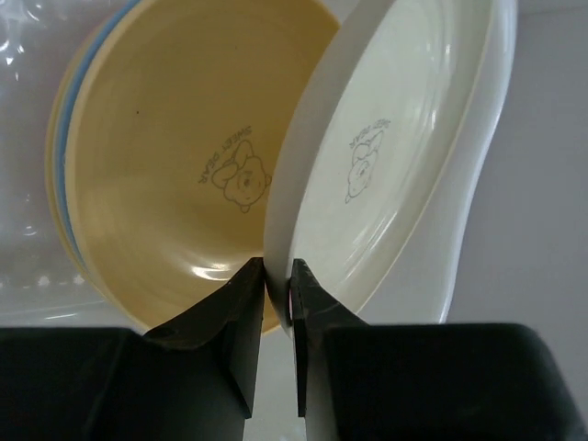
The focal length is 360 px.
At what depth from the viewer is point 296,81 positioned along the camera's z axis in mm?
206

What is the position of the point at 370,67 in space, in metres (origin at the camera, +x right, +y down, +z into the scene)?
(0.032, -0.068, 0.155)

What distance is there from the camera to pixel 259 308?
0.116 metres

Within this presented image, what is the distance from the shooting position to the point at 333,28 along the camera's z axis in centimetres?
19.1

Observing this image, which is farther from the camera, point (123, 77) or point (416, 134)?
point (416, 134)

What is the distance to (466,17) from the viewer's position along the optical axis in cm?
20.0

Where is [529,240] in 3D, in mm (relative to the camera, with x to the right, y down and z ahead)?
(413, 26, 631)

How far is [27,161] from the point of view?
18.1 centimetres

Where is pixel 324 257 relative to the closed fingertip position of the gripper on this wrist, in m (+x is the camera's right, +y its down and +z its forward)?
(0.021, 0.001, 0.044)

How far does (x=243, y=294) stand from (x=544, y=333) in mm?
732

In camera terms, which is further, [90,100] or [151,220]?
[151,220]

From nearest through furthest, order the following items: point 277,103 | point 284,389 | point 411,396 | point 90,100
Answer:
point 411,396, point 90,100, point 277,103, point 284,389

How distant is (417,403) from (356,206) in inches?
7.12

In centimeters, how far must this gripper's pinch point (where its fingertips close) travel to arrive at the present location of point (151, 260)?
7.3

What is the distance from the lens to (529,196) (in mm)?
619

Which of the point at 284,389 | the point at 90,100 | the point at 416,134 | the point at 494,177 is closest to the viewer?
the point at 90,100

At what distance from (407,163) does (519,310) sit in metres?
0.575

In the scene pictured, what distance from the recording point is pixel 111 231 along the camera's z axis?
0.535ft

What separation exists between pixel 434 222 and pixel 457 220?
0.092 m

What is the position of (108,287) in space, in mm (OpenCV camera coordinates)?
(-83, 27, 158)

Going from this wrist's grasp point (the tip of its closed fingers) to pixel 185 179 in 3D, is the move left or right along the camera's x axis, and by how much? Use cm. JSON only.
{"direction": "left", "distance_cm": 5.3}

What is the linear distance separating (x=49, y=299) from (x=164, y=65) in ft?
0.484

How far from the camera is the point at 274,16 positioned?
0.183 metres

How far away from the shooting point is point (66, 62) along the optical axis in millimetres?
182

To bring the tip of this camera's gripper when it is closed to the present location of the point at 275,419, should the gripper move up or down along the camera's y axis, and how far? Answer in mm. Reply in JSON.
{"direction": "down", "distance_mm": 208}

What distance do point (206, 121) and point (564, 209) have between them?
0.634 m

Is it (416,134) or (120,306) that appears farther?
(416,134)
